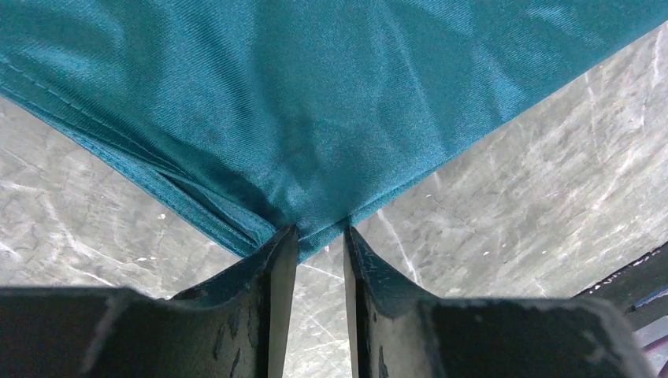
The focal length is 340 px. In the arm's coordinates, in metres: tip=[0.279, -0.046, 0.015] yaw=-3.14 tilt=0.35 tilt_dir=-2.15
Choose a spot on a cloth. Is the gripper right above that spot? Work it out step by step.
Cloth: at (276, 109)
Going straight down, the gripper lands at: (318, 226)
Error right in the image: about -0.013 m
Error up in the image: about 0.054 m
Image right, in the arm's axes = (cos(yaw), sin(yaw)) = (cos(-3.14), sin(-3.14)) = (-1.000, -0.002)
Image up, in the arm's axes = (-sin(yaw), cos(yaw)) = (0.002, -1.000)
Move = error right * image right + error up * image up = -0.013 * (-1.000, -0.002) + 0.054 * (0.002, -1.000) = (0.013, -0.054) m
Target = tip + move = (0.279, -0.046) + (0.013, -0.054) = (0.292, -0.100) m
Length of the move = sqrt(0.013^2 + (-0.054)^2) = 0.056 m
Lined up (within 0.02 m)? 0.056 >= 0.02, so no
